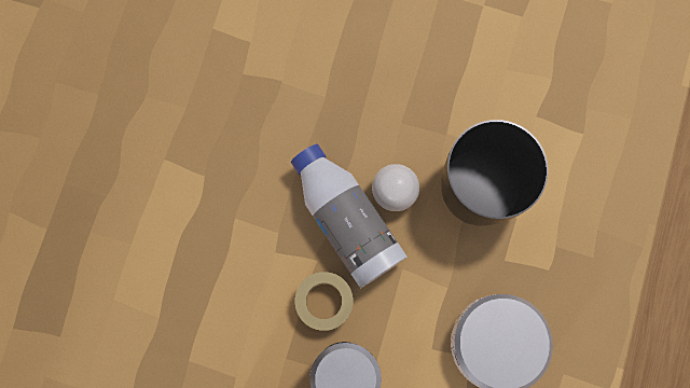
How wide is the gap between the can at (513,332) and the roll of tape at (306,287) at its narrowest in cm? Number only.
9.2
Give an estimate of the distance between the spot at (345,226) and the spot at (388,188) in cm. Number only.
5.3
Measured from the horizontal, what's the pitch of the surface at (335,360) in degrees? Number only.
0
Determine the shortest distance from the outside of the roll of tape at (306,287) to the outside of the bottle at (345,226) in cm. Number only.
0.8
